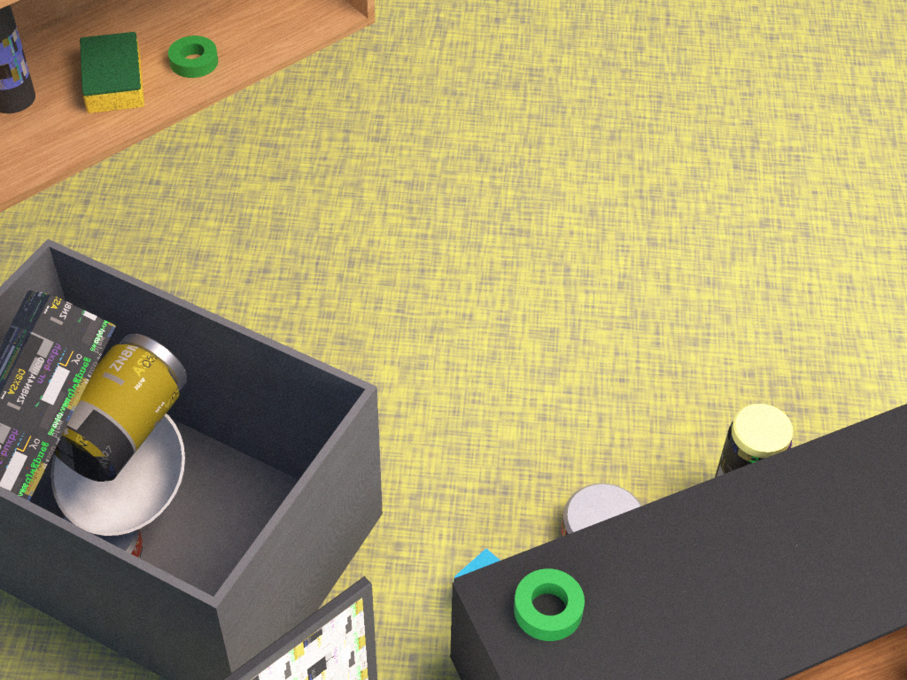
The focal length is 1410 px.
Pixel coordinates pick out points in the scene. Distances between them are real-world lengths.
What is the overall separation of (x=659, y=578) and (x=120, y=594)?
479mm

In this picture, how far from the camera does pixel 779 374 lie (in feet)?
5.238

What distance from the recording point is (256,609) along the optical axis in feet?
4.076

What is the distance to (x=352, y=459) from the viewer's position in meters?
1.320

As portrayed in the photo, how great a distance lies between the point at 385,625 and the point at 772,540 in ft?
1.262

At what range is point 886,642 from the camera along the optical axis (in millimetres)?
1378

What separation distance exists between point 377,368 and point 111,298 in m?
0.320

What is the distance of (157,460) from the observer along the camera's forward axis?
143.4 cm

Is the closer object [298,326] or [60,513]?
[60,513]

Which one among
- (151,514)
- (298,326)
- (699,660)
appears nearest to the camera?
(699,660)

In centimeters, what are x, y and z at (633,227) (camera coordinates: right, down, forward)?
(22.1, -13.9, 173.7)

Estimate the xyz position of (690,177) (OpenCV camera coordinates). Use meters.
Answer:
(0.300, -0.206, 1.793)

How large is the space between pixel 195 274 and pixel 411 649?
55.3 cm

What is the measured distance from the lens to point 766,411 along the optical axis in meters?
1.384

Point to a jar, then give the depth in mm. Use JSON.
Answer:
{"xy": [120, 407], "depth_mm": 1322}

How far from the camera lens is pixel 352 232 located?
1.724 meters

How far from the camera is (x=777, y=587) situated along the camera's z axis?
126.1 centimetres

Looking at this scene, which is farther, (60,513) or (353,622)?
(60,513)
